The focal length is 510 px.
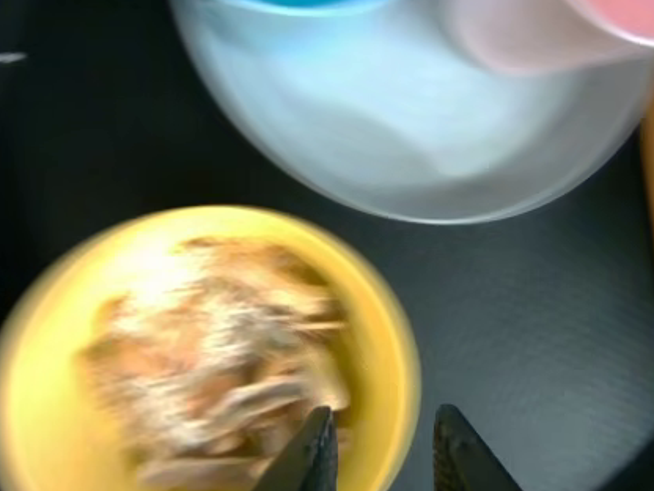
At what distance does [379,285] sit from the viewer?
0.21m

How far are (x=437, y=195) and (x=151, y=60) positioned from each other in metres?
0.12

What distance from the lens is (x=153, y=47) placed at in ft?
0.65

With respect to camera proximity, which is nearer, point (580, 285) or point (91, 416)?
point (91, 416)

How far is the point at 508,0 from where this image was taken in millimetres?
145

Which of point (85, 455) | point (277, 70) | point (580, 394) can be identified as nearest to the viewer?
point (85, 455)

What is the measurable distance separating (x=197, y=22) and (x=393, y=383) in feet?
0.48

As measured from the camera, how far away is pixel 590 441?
22.5 cm

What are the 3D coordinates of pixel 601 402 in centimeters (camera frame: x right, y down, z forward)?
(12.9, 7.4, 22.4)

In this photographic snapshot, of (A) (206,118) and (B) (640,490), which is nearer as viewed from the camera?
(A) (206,118)

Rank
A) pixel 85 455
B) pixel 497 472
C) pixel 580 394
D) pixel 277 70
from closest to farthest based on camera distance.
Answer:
pixel 497 472, pixel 85 455, pixel 277 70, pixel 580 394

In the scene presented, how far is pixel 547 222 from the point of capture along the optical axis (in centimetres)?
21.5

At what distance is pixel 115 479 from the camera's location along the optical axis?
0.18 m

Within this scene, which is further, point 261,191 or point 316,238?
point 261,191

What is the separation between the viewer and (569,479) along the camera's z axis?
22.6cm

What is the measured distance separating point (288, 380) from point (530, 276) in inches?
4.45

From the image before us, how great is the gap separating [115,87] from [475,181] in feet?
0.47

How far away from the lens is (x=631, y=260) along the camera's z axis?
0.720ft

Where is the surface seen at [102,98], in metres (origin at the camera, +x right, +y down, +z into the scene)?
(-0.081, -0.053, 0.197)

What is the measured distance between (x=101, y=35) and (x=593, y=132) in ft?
0.64

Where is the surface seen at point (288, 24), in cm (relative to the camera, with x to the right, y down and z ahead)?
(-1.4, -8.4, 19.9)

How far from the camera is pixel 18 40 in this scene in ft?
0.63

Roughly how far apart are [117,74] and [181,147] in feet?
0.11
